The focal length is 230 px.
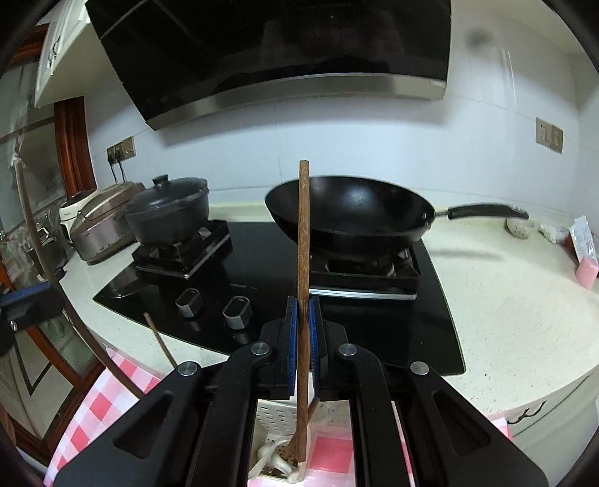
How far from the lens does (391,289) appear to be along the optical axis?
0.37m

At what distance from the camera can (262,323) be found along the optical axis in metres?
0.35

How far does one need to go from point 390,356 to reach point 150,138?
41.48 inches

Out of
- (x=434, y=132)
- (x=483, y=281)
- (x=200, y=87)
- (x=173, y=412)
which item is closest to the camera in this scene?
(x=173, y=412)

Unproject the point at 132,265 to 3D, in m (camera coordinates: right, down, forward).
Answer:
(-0.499, 0.051, 0.550)

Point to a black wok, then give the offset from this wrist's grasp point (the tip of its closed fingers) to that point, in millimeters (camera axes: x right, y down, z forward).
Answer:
(352, 214), offset (115, -112, 379)

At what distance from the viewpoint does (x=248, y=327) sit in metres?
0.34

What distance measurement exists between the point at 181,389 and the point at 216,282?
424mm

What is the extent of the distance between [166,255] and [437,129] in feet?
2.62

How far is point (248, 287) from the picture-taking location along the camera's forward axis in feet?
1.43

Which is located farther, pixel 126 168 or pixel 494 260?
pixel 126 168

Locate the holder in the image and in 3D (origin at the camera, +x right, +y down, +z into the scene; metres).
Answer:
(271,416), at (-0.033, 0.191, 0.210)

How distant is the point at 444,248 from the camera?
1.651 ft

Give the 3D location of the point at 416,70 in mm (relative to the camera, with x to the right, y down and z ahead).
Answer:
(264, -405, 362)

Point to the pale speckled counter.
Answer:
[505, 311]

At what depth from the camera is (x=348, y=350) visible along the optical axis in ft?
0.26

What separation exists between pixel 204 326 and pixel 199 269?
0.19 m

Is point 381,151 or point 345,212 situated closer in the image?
point 345,212

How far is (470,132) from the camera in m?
0.48

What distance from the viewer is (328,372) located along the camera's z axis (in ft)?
0.23
